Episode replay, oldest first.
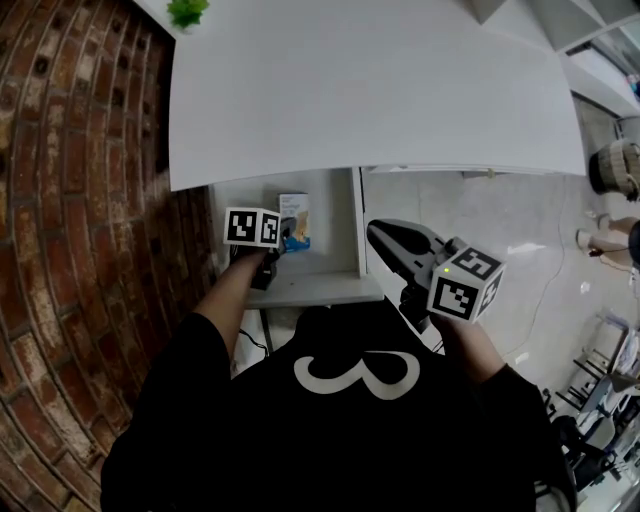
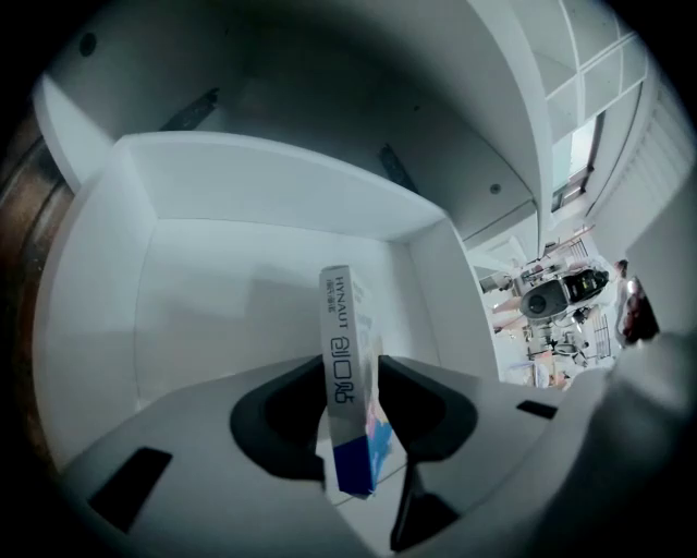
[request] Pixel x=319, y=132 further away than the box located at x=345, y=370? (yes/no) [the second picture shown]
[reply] yes
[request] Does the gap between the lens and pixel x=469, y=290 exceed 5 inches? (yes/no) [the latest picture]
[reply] yes
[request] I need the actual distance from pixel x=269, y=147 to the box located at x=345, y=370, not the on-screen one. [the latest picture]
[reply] 5.7 inches
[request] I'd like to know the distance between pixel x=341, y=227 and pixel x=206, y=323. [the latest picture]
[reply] 6.3 inches
